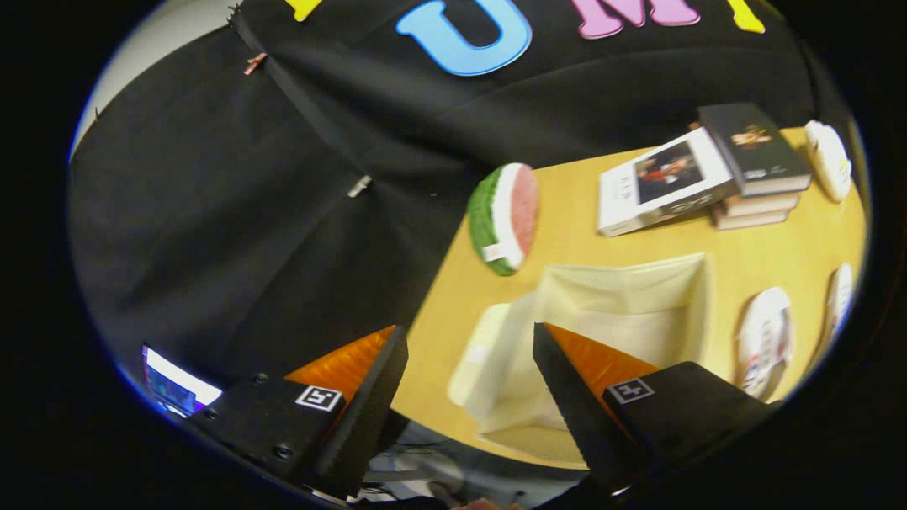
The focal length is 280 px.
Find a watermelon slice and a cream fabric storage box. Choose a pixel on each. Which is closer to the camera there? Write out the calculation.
Watermelon slice: at (504, 217), depth ≈ 54.3 cm
Cream fabric storage box: at (623, 308), depth ≈ 32.8 cm
Compare the depths: 32.8 < 54.3
Answer: cream fabric storage box
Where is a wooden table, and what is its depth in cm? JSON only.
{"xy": [573, 241], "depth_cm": 54.1}
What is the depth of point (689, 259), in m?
0.209
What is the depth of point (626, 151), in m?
0.633
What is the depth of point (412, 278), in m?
1.009
